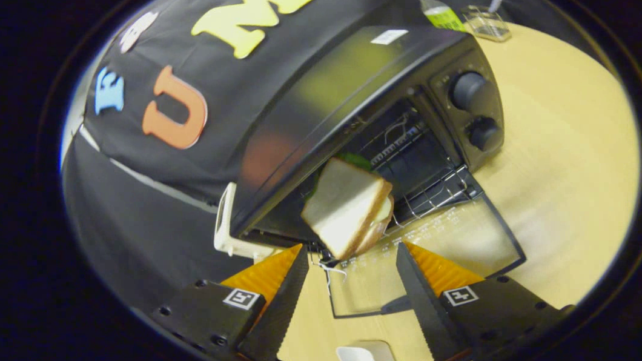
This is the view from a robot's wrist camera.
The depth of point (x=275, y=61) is 17.8 inches.
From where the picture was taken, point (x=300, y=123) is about 6.5 inches away.
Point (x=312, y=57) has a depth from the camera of 17.7 inches.
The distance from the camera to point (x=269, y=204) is 6.5 inches.
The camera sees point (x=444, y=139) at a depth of 5.5 inches.
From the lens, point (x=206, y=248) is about 28.3 inches away.
